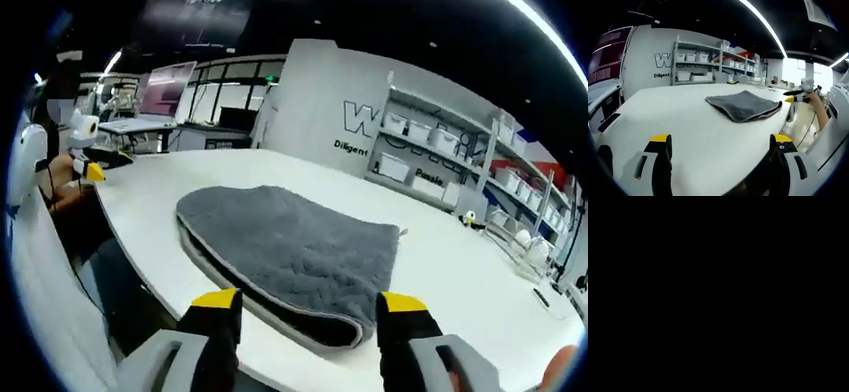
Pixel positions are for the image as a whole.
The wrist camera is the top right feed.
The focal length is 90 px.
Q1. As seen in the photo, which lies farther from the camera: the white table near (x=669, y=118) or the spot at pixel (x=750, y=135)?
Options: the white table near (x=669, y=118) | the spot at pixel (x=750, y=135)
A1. the white table near (x=669, y=118)

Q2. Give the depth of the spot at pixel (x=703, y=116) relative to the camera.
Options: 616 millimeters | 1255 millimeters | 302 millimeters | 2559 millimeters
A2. 302 millimeters

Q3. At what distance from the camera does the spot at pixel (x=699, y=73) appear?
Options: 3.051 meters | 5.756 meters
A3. 3.051 meters

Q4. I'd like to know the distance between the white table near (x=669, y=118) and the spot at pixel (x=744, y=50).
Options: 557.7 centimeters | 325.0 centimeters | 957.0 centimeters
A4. 557.7 centimeters

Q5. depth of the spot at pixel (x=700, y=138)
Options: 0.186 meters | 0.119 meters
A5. 0.186 meters

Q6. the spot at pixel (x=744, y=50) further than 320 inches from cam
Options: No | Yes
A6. No

